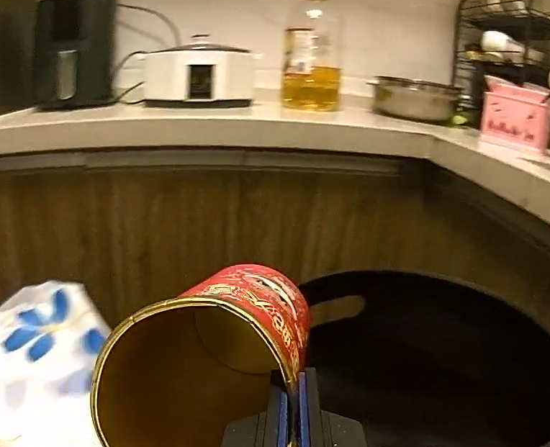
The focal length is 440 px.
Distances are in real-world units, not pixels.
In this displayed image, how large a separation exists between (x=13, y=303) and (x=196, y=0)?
3.365 feet

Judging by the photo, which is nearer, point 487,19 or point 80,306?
point 80,306

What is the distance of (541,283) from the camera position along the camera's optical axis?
1.593 ft

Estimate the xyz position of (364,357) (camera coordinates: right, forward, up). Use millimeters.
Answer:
(82, 381, -121)

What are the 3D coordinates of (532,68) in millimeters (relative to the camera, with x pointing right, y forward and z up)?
(642, 930, 414)

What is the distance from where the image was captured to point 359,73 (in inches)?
50.57

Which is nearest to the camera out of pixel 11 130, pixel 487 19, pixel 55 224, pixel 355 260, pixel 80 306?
pixel 80 306

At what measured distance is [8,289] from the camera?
792mm

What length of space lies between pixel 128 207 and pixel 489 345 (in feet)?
2.118

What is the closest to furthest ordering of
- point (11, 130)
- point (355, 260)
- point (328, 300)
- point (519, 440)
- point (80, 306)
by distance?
point (519, 440), point (328, 300), point (80, 306), point (11, 130), point (355, 260)

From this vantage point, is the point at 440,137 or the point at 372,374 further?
the point at 440,137

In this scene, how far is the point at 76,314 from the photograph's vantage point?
0.401 meters

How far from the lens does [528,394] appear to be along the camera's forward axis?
28.4 centimetres

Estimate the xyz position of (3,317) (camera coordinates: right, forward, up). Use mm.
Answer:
(-299, 408, -93)

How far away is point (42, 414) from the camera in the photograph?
280 mm

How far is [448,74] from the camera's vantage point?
131.9 cm

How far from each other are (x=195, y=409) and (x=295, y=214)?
67.7 cm

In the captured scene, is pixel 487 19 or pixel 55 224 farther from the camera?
pixel 487 19

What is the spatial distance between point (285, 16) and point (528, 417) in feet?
3.991

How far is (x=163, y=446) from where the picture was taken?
13.2cm

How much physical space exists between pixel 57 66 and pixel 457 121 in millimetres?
1084

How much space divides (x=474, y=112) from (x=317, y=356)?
107.5 cm

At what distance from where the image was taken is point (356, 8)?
1220 mm
